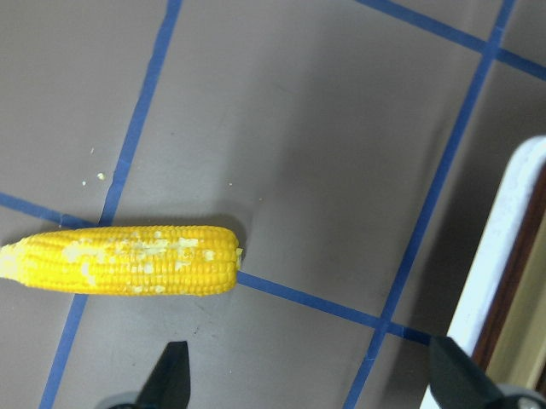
Operator: Work out where to send the fingers, relative to themselves, to reach the corn located at (129, 260).
Robot: Left 11.2 cm, up 0.8 cm and forward 10.9 cm.
